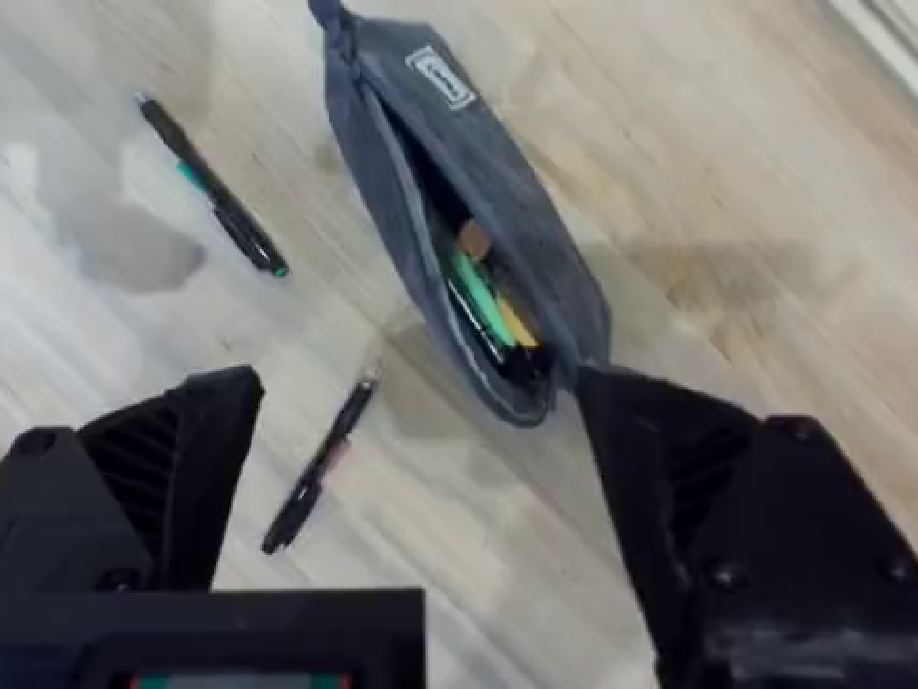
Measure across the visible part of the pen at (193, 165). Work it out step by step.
Physical span ≈ 14.0 cm
Opposite edges: (137, 93), (281, 277)
Span in pixels = √((281 − 137)² + (277 − 93)²) = 234 px
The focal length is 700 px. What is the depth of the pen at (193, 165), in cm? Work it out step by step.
Depth = focal length × physical span / span in pixels = 700 × 14.0 / 234 = 41.9 cm
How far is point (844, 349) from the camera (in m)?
0.39
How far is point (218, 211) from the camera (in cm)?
42.0
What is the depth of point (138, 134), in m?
0.43
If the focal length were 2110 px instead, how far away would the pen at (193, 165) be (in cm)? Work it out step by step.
Depth = focal length × physical span / span in pixels = 2110 × 14.0 / 234 = 126.2 cm
